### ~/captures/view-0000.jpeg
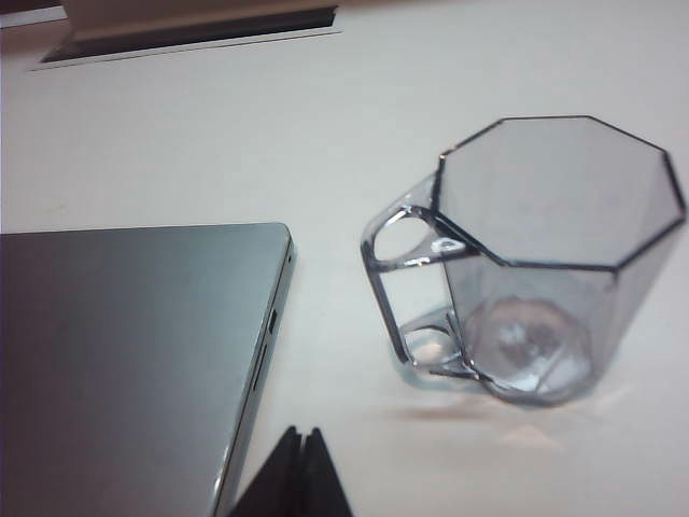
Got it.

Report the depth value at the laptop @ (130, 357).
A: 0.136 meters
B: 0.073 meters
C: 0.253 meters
C
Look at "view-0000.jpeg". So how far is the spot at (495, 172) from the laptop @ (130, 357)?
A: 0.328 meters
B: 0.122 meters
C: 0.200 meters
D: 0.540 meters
C
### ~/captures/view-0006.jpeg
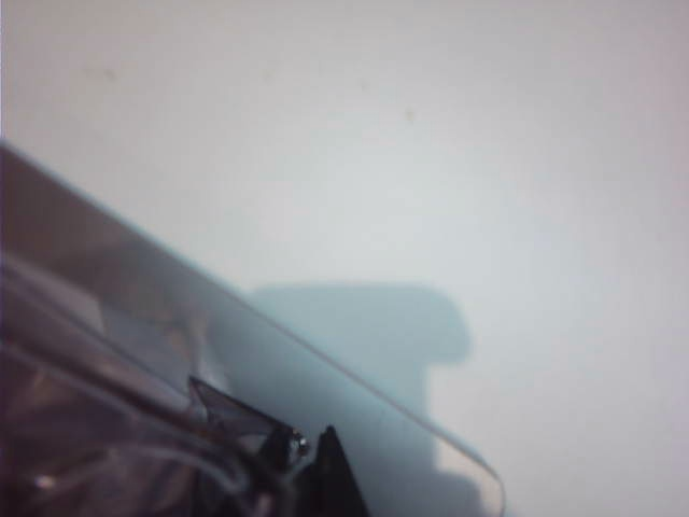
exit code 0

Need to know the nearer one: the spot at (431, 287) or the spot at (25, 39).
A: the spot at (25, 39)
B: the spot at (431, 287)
B
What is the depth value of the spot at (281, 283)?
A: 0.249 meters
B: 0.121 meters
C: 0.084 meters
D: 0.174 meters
D
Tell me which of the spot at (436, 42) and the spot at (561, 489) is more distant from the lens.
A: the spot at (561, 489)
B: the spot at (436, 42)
B
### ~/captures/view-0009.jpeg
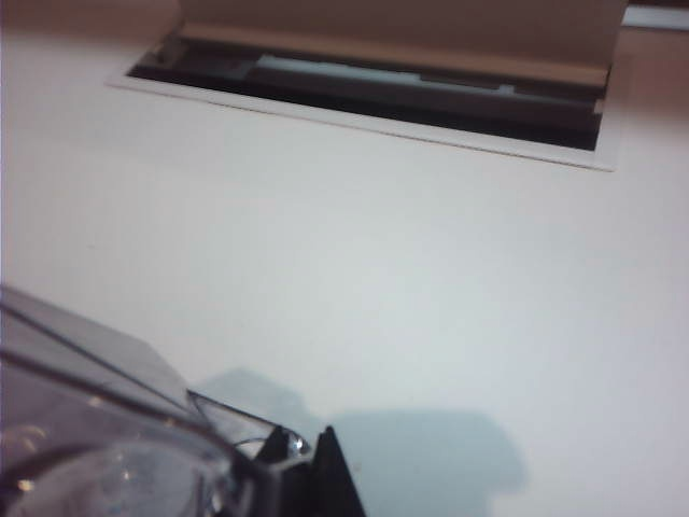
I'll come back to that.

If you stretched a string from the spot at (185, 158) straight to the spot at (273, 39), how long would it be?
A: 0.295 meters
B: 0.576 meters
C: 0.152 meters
C
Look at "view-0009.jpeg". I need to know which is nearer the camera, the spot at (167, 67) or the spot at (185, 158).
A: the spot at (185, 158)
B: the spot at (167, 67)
A
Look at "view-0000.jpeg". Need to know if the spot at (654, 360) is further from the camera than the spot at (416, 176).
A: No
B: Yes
A
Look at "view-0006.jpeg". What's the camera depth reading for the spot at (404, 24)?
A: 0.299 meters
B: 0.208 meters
B
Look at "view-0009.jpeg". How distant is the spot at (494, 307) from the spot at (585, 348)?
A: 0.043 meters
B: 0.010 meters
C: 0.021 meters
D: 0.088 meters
A
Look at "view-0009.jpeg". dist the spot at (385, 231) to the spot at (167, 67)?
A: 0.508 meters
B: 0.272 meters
B
